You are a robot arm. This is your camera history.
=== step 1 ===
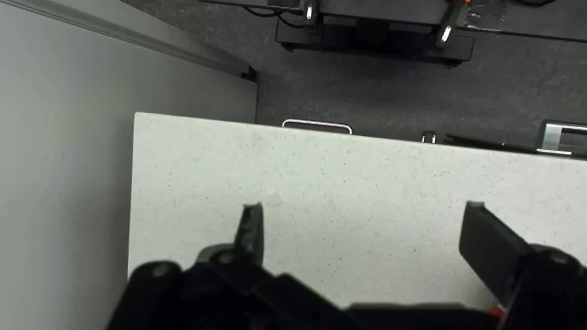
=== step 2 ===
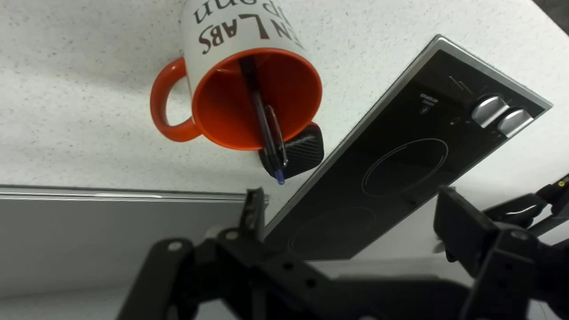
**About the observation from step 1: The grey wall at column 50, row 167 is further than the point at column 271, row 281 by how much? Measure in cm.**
41.9

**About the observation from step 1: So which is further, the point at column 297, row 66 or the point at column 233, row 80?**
point at column 297, row 66

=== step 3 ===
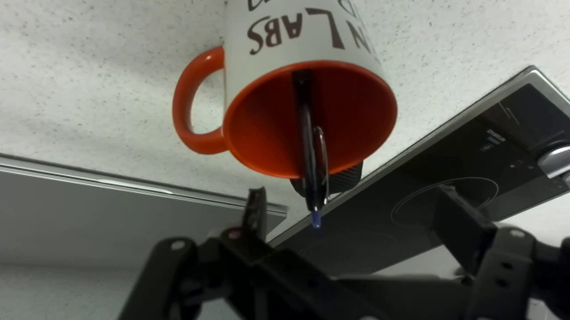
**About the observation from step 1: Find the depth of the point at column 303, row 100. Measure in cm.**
141.7

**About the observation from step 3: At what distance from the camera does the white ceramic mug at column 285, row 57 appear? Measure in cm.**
12.9

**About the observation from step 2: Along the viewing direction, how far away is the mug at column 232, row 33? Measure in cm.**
18.5

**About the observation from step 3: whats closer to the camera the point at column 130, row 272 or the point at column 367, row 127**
point at column 367, row 127

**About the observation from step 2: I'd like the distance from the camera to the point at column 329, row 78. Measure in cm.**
32.2

